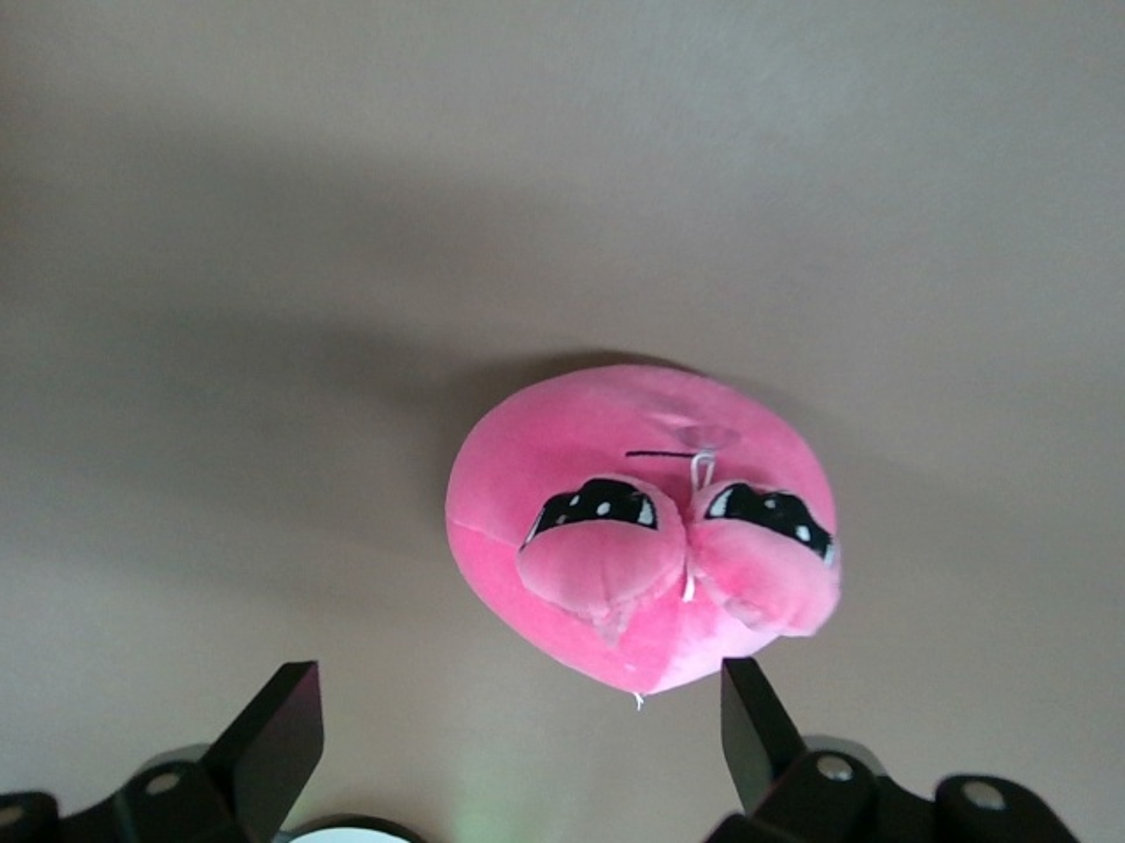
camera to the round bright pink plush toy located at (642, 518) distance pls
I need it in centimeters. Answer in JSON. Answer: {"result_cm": 22.3}
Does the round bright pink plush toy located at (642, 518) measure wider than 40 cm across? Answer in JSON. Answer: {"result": false}
